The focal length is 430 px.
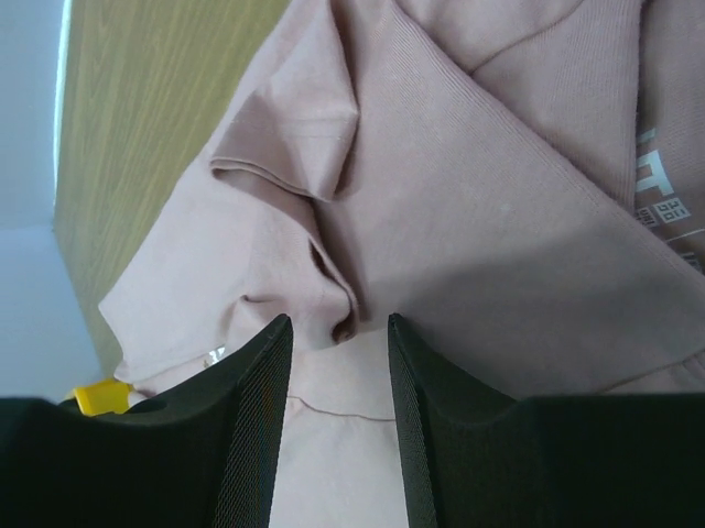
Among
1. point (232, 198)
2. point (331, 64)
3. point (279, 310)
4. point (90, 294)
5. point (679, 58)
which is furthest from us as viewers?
point (90, 294)

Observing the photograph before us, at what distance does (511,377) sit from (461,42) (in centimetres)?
9.2

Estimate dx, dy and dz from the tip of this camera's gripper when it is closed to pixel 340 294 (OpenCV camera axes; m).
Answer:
(0.001, -0.009, 0.009)

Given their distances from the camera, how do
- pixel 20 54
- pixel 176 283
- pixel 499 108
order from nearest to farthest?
pixel 499 108
pixel 176 283
pixel 20 54

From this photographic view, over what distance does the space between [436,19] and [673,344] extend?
0.097 m

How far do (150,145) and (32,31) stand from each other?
239 millimetres

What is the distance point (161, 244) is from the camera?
1.072 ft

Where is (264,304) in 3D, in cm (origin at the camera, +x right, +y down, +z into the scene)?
(-4.1, 1.7, 19.7)

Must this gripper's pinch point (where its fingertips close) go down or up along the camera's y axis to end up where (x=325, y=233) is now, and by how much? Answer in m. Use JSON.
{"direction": "up", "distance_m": 0.032}

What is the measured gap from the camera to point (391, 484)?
0.185 m

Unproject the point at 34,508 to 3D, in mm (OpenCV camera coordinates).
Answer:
(-27, 20, 36)

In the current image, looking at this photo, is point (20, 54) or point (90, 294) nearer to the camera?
point (20, 54)

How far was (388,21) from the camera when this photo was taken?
122 mm

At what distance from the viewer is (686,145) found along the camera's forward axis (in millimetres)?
82

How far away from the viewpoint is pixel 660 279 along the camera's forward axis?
8.6 centimetres

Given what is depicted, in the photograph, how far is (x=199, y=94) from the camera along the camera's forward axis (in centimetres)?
23.3

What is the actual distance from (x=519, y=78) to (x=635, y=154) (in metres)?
0.031

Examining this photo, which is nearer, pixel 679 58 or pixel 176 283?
pixel 679 58

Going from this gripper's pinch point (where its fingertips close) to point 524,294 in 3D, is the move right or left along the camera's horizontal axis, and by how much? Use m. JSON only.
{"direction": "right", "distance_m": 0.050}

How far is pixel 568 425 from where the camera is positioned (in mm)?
33

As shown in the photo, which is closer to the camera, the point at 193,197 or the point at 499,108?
the point at 499,108

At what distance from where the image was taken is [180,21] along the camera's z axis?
0.230 meters

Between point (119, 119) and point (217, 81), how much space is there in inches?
7.06

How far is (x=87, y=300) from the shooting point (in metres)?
0.699

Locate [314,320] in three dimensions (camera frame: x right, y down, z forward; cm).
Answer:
(-1.6, 2.1, 17.0)

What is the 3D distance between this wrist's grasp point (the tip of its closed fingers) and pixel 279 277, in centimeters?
4.7

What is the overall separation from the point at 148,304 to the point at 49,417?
0.405 metres
